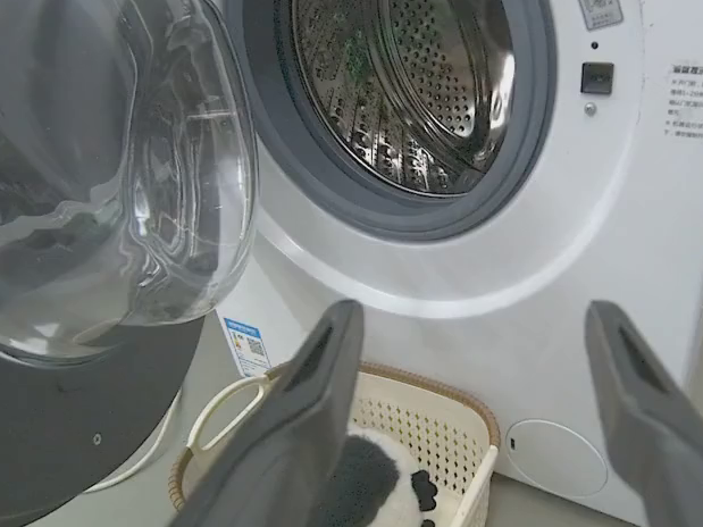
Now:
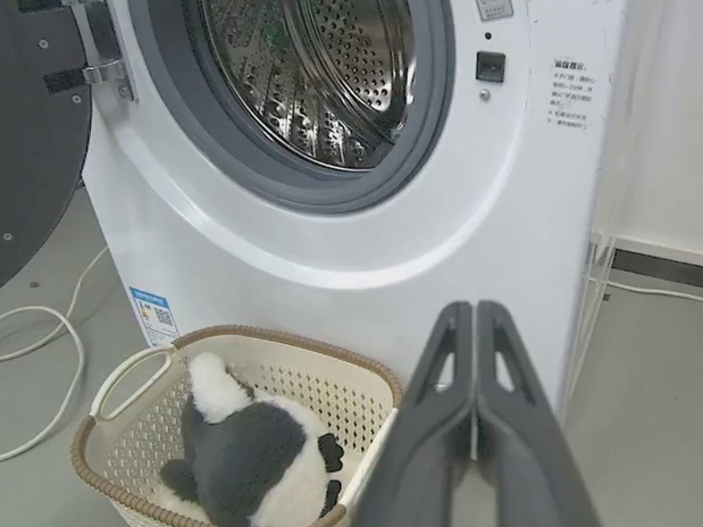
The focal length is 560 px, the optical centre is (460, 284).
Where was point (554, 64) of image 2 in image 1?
[672, 70]
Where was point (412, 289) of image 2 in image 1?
[511, 316]
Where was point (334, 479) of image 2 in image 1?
[427, 519]
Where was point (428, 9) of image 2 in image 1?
[529, 22]
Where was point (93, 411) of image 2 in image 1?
[190, 443]
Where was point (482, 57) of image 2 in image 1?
[587, 68]
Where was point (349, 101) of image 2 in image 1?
[432, 129]
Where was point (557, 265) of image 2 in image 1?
[673, 289]
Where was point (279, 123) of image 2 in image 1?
[366, 153]
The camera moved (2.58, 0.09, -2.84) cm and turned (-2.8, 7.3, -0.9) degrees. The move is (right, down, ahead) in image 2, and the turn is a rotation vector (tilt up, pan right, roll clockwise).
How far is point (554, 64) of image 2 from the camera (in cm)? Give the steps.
Same point in image 1: (672, 70)
Lens distortion: small
Corrected for the turn = (672, 70) rotated by (2.8, -7.3, 0.9) degrees = (600, 50)
Disparity in x = 600 - 554 = 46 px
Pixels from centre = 600 - 460 = 140 px
Depth = (focal length * move right - pixels from centre * move ahead) / disparity = (560 * 2.58 - 140 * (-2.84)) / 46 = (1444.8 - (-397.6)) / 46 = 1842.4 / 46 = 40.1 cm
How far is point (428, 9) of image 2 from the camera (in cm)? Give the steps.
Same point in image 1: (529, 22)
Lens distortion: small
Corrected for the turn = (529, 22) rotated by (2.8, -7.3, 0.9) degrees = (462, -9)
Disparity in x = 462 - 428 = 34 px
Pixels from centre = 462 - 460 = 2 px
Depth = (focal length * move right - pixels from centre * move ahead) / disparity = (560 * 2.58 - 2 * (-2.84)) / 34 = (1444.8 - (-5.68)) / 34 = 1450.48 / 34 = 42.7 cm
